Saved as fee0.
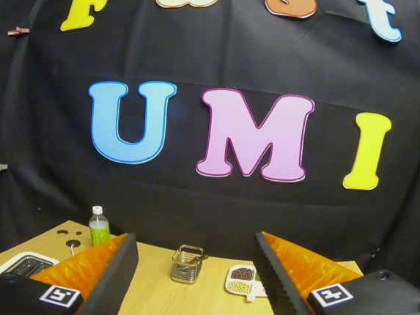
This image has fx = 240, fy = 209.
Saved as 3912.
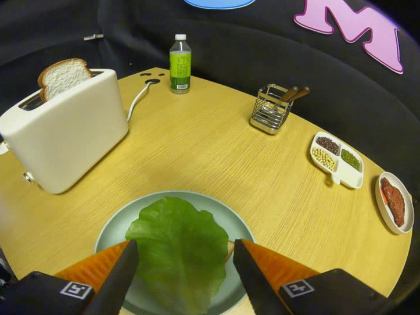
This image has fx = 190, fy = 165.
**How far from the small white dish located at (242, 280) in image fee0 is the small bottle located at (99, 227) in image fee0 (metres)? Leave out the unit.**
0.459

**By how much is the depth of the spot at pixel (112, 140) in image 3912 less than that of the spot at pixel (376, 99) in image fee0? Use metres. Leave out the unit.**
0.349

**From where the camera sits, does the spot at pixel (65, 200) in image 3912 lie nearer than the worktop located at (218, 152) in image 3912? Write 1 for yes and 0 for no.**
1

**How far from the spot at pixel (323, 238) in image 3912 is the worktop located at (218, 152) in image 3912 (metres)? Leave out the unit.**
0.272

